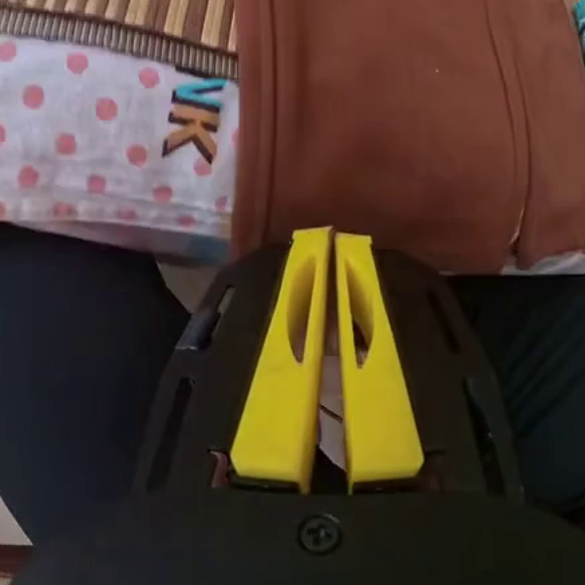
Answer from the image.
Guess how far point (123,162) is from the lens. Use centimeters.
Around 15.8 cm
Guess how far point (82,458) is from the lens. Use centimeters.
Around 16.6 cm
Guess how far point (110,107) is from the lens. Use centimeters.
Around 14.2 cm
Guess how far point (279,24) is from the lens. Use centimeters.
Around 15.3 cm
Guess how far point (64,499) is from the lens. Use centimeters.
Around 15.9 cm
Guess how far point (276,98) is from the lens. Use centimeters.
Around 16.2 cm
